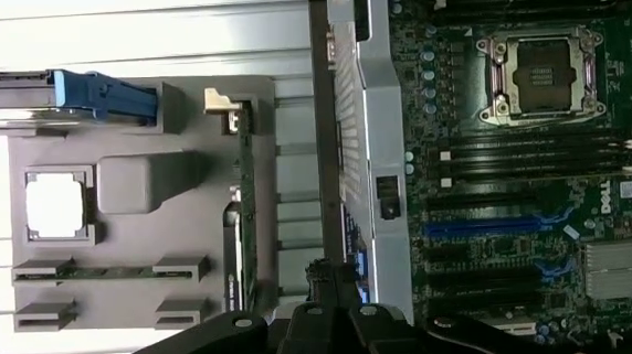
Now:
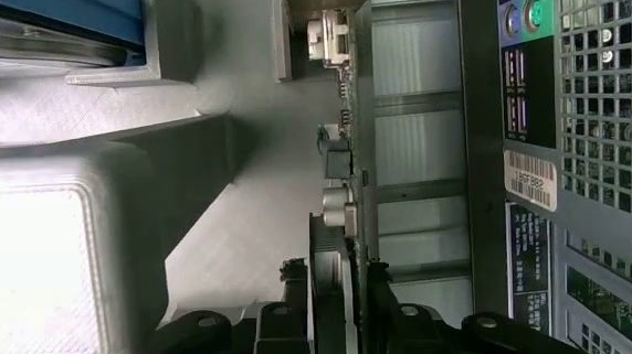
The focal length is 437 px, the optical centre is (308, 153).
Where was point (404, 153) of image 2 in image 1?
[291, 176]
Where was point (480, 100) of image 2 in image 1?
[325, 148]
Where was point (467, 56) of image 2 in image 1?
[319, 126]
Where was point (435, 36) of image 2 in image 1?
[308, 114]
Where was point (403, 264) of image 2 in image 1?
[291, 238]
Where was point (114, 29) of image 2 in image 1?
[144, 111]
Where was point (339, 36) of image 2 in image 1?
[234, 121]
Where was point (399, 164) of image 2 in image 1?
[288, 182]
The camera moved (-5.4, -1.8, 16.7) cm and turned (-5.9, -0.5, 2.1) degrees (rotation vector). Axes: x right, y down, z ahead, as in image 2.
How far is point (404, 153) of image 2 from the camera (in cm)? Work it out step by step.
Same point in image 1: (291, 176)
Lens distortion: small
Corrected for the turn = (291, 176) rotated by (5.9, 0.5, -2.1) degrees = (295, 132)
Disparity in x = 295 - 404 = -109 px
Pixels from centre = 295 - 308 = -13 px
Depth = (focal length × move right - pixels from centre × move ahead) / disparity = (437 × (-5.4) - (-13) × 16.7) / (-109) = (-2359.8 - (-217.1)) / (-109) = -2142.7 / (-109) = 19.7 cm
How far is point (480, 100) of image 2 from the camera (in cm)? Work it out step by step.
Same point in image 1: (325, 148)
Lens distortion: small
Corrected for the turn = (325, 148) rotated by (5.9, 0.5, -2.1) degrees = (328, 102)
Disparity in x = 328 - 480 = -152 px
Pixels from centre = 328 - 308 = 20 px
Depth = (focal length × move right - pixels from centre × move ahead) / disparity = (437 × (-5.4) - 20 × 16.7) / (-152) = (-2359.8 - 334) / (-152) = -2693.8 / (-152) = 17.7 cm
